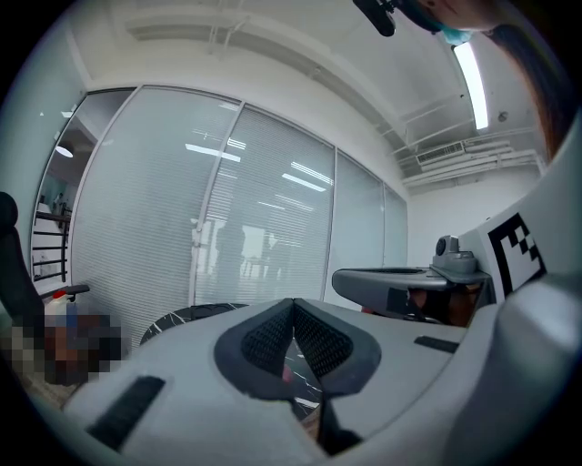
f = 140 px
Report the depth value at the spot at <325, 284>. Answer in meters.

Approximately 1.208 meters.

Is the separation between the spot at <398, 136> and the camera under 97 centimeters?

No.

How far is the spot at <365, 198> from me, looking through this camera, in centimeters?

Approximately 158.6 centimeters.

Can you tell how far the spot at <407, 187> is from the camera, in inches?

Approximately 97.2 inches.

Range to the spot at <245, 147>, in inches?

Approximately 37.3 inches.

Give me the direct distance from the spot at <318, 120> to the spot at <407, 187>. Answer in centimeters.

Approximately 259.6 centimeters.

